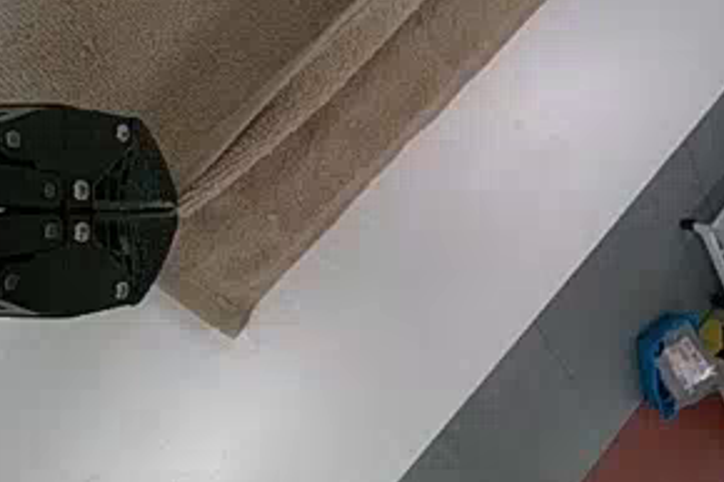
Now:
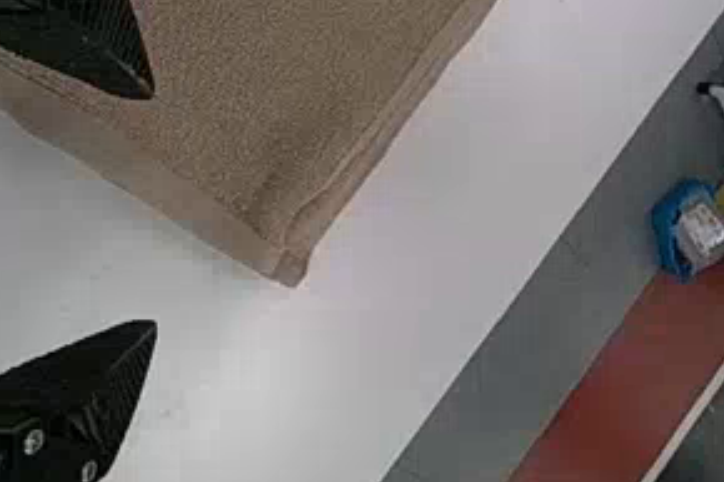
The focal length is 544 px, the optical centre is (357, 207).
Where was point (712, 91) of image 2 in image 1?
[696, 227]
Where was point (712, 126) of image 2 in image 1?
[696, 261]
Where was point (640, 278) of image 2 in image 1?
[623, 407]
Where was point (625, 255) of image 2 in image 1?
[607, 383]
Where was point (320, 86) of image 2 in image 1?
[282, 159]
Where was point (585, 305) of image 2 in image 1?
[564, 432]
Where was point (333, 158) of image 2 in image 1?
[287, 226]
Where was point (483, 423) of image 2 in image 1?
out of view
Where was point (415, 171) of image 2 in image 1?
[366, 250]
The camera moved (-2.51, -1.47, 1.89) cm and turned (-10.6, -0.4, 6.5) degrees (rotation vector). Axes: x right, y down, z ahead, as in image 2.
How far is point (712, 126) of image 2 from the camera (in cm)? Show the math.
Same point in image 1: (696, 261)
Lens distortion: small
With the camera's turn undone = (696, 261) rotated by (10.6, 0.4, -6.5) degrees = (701, 121)
Shift in x = 701 - 712 = -11 px
Pixels from centre = 701 - 357 = 344 px
Depth = (focal length · move right - pixels from centre · move ahead) / shift = (544 · (-2.51) - 344 · 1.89) / (-11) = (-1365.44 - 650.16) / (-11) = -2015.6 / (-11) = 183.2 cm
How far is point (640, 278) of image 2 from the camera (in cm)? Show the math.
Same point in image 1: (623, 407)
Lens distortion: small
With the camera's turn undone = (623, 407) rotated by (10.6, 0.4, -6.5) degrees = (631, 270)
Shift in x = 631 - 640 = -9 px, too small to triangulate
Depth ≈ 188.3 cm
